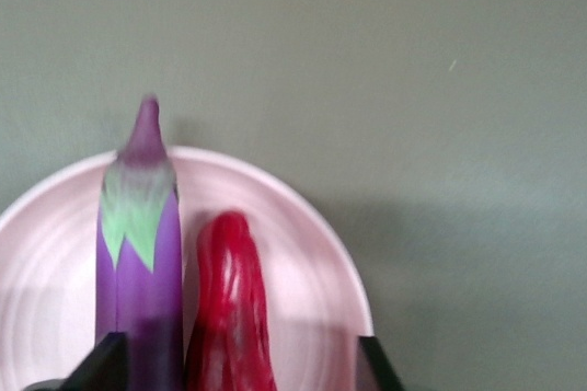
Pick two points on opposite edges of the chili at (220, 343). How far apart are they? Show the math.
Actual size ~ 3.6 cm
Edges: (188, 350), (268, 335)
Size in the image = sqrt((268 - 188)**2 + (350 - 335)**2) = 81 px
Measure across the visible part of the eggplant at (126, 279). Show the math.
Actual size ~ 3.4 cm
Edges: (96, 279), (181, 279)
Size in the image = 181 - 96 = 85 px
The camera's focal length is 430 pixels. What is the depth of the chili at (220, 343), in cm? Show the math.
Depth = focal length * actual size / size in the image = 430 * 3.6 / 81 = 19.1 cm
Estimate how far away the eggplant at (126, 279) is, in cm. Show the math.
Depth = focal length * actual size / size in the image = 430 * 3.4 / 85 = 17.2 cm
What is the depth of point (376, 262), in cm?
23.0
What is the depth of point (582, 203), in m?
0.237
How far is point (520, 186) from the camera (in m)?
0.235
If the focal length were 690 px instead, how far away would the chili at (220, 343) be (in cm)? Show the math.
Depth = focal length * actual size / size in the image = 690 * 3.6 / 81 = 30.7 cm
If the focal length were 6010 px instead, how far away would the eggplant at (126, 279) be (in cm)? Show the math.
Depth = focal length * actual size / size in the image = 6010 * 3.4 / 85 = 240.4 cm
